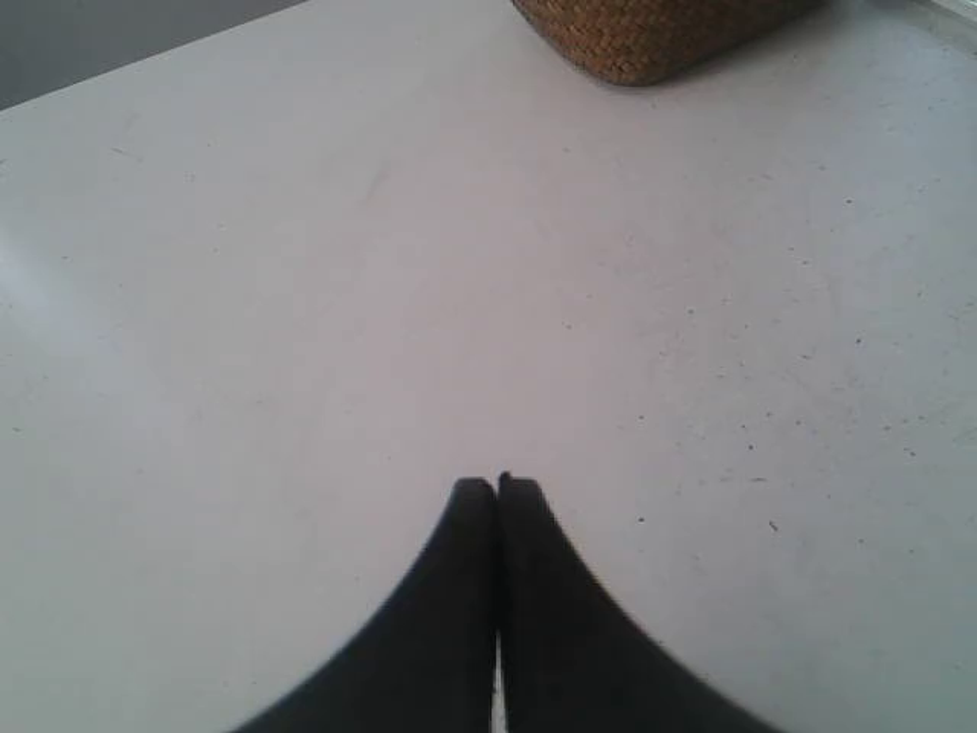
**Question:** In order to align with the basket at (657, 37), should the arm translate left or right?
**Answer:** right

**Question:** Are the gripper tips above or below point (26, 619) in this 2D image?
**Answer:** above

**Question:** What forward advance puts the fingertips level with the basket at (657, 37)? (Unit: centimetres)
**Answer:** 32.3

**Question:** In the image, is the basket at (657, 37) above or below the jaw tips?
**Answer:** above

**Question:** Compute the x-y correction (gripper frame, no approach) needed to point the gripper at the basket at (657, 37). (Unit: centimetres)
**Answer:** 8.7 to the right; 7.7 up

